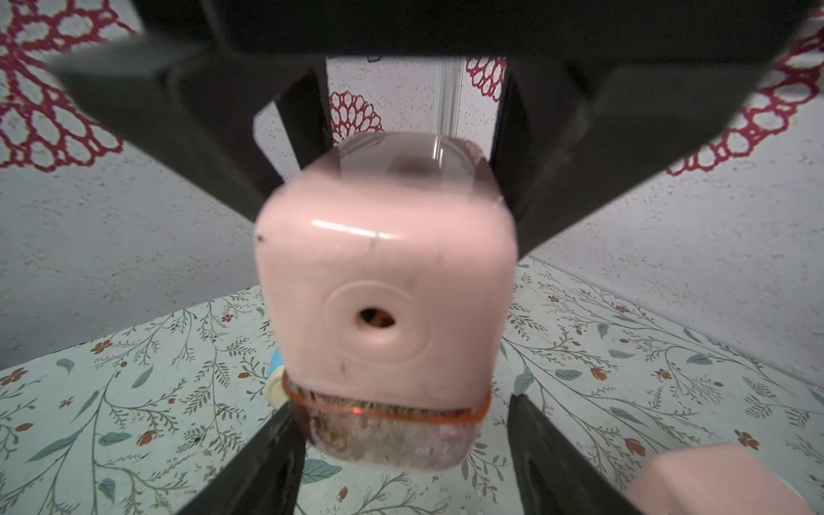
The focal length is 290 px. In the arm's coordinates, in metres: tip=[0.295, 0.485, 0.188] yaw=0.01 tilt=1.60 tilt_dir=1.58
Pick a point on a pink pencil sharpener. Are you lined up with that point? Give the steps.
Pink pencil sharpener: at (387, 247)
Going straight down, the gripper lands: below the image
Gap right in the image ≈ -0.004 m
Gap up in the image ≈ -0.020 m (measured parallel to the ground, though from here the point appears above the landing spot)
Image right, in the arm's axes = (cos(yaw), sin(yaw)) = (cos(0.01), sin(0.01)) = (1.000, 0.010)
Image up, in the arm's axes = (-sin(yaw), cos(yaw)) = (-0.010, 1.000)
Move = gap right * image right + gap up * image up = -0.004 * (1.000, 0.010) + (-0.020) * (-0.010, 1.000) = (-0.004, -0.020) m
Target = tip + move = (0.295, 0.485) + (-0.004, -0.020) = (0.291, 0.465) m
Distance to move = sqrt((-0.004)^2 + (-0.020)^2) = 0.02040 m
Lined up (within 0.02 m)? 0.02040 >= 0.02, so no
